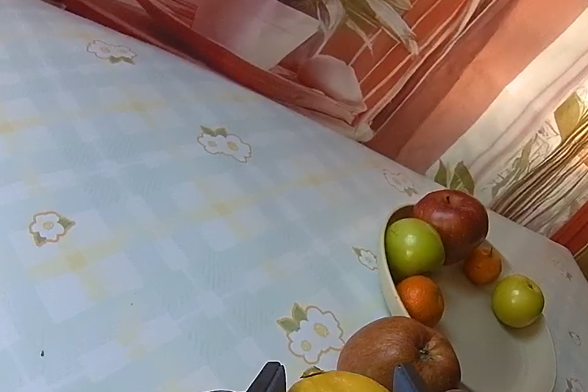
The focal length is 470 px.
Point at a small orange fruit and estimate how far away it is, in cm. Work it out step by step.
Pixel: (420, 293)
Endpoints: (410, 276), (436, 323)
Size in the image = √((436 - 410)² + (323 - 276)²) = 54 px
Real size ≈ 3.6 cm
Distance = focal length · real size / size in the image = 470 · 3.6 / 54 = 31.3 cm
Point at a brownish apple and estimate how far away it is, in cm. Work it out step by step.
Pixel: (385, 344)
Endpoints: (352, 335), (460, 378)
Size in the image = √((460 - 352)² + (378 - 335)²) = 116 px
Real size ≈ 6.1 cm
Distance = focal length · real size / size in the image = 470 · 6.1 / 116 = 24.7 cm
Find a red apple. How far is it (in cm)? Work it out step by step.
Pixel: (455, 214)
Endpoints: (436, 190), (473, 248)
Size in the image = √((473 - 436)² + (248 - 190)²) = 69 px
Real size ≈ 5.6 cm
Distance = focal length · real size / size in the image = 470 · 5.6 / 69 = 38.1 cm
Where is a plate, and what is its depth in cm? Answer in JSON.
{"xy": [507, 364], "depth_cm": 36.6}
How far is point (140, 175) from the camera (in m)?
0.269
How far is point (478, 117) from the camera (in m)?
0.604
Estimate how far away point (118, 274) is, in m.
0.219
